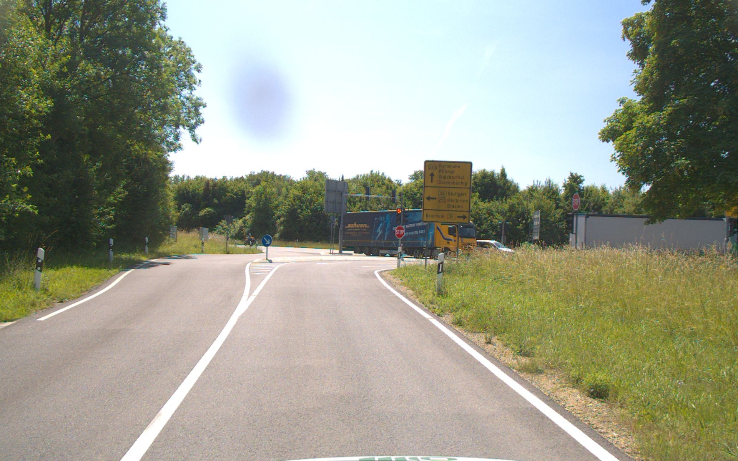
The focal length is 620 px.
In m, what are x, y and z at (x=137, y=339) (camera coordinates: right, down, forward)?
(-3.23, 1.46, 8.43)

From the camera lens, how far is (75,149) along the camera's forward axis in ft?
93.0

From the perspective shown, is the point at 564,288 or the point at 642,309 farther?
the point at 564,288

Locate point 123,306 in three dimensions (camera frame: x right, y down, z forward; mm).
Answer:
(-4841, 1458, 11925)

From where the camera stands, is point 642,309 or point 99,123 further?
point 99,123

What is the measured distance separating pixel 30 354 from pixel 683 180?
18.3 meters

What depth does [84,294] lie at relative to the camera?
14.2 metres

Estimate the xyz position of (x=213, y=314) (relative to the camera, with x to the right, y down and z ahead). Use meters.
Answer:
(-2.83, 1.46, 10.89)

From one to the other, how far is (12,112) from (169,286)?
6.33 m

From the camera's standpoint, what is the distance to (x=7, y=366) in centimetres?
690

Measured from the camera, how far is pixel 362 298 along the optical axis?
14.0 meters

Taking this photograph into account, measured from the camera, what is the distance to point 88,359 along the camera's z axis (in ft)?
23.7

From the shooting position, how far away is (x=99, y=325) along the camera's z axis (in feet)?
31.7

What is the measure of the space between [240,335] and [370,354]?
2137 millimetres

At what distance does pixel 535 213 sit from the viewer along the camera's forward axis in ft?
247

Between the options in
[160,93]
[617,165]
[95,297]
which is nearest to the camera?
[95,297]

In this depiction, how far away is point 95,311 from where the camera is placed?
11172 millimetres

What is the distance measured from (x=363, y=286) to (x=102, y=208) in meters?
18.7

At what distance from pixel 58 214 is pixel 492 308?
68.9 ft

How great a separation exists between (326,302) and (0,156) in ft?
33.0

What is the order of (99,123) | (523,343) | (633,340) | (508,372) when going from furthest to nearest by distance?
(99,123), (633,340), (523,343), (508,372)

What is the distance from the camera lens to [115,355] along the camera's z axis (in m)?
7.37

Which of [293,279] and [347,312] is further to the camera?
[293,279]
